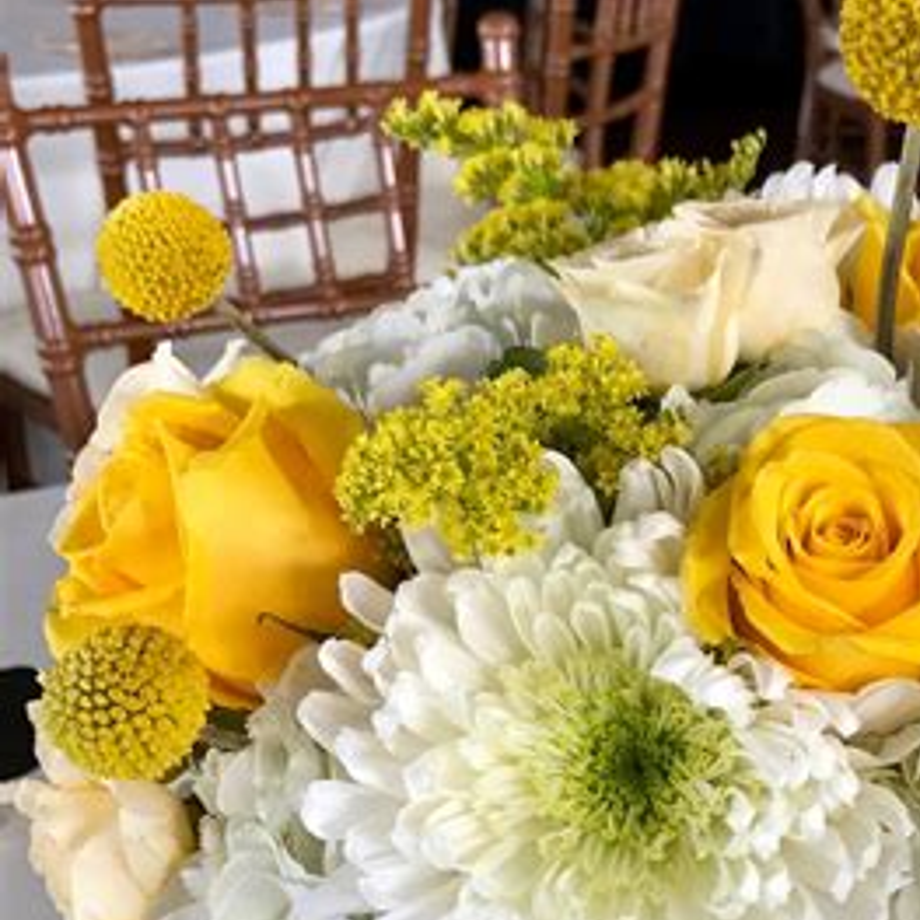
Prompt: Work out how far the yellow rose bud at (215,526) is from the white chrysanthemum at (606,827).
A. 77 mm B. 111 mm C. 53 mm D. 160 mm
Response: B

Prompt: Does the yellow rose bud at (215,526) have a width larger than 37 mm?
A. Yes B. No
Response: A

